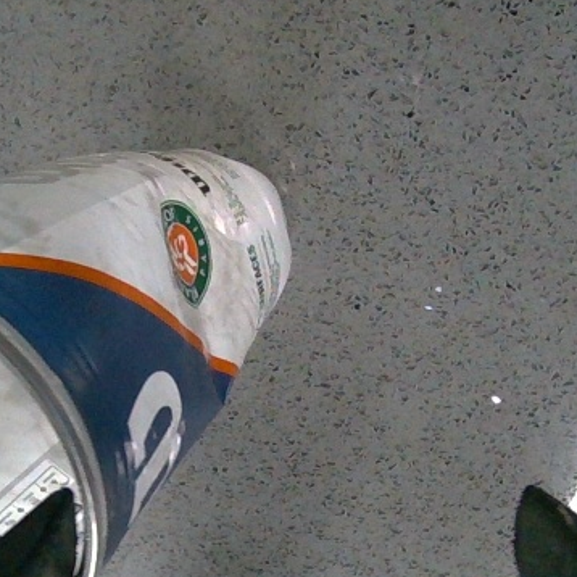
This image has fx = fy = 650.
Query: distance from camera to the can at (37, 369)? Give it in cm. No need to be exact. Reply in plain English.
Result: It's roughly 9 cm from the lens.
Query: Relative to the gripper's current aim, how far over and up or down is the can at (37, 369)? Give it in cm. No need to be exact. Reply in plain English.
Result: Jog 4 cm to the left and 2 cm up.
